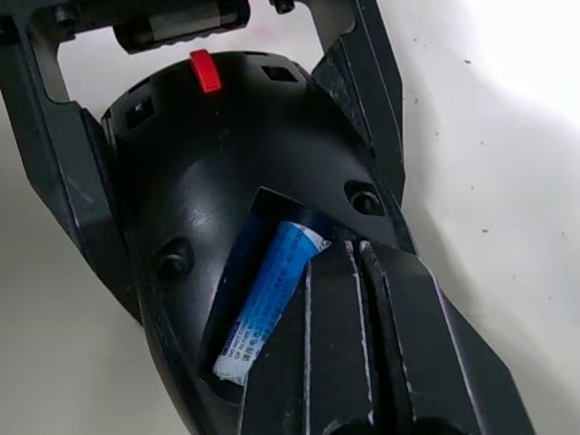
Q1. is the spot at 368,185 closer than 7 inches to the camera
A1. Yes

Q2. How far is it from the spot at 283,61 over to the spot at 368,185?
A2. Close to 1.7 inches.

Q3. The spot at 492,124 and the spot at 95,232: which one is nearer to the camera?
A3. Should be the spot at 95,232.

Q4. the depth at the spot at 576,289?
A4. Maybe 4.7 inches.

